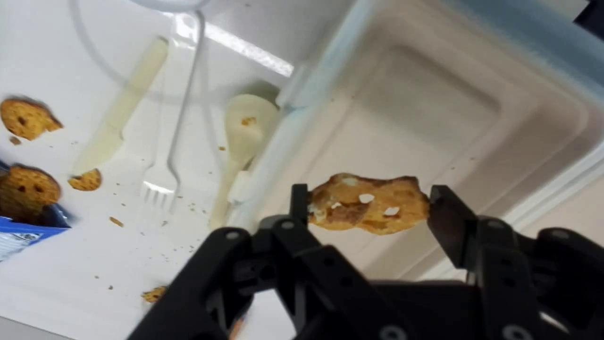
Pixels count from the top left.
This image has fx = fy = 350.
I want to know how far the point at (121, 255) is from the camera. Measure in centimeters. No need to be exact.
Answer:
Approximately 34 centimeters
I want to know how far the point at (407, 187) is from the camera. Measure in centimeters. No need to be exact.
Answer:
Approximately 15 centimeters
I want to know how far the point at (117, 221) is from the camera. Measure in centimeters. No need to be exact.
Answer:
Approximately 31 centimeters
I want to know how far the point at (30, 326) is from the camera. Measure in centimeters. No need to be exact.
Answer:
Approximately 48 centimeters
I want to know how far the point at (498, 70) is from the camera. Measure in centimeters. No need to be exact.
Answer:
Approximately 18 centimeters
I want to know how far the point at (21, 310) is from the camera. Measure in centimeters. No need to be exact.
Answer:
Approximately 45 centimeters
